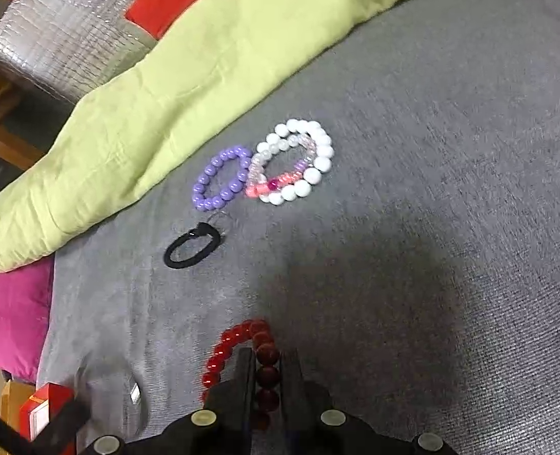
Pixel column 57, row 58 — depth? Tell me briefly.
The depth is 673 millimetres.
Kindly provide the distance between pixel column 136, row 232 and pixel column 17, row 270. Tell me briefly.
~355 millimetres
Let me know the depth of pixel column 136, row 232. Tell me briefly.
Depth: 327 millimetres.
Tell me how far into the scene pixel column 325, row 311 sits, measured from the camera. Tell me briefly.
138 millimetres.
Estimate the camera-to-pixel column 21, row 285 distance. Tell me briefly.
I'd say 432 millimetres.
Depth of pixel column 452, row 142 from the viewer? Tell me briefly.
It's 139 millimetres away.
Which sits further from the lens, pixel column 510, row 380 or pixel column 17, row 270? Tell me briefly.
Pixel column 17, row 270 is the farther one.
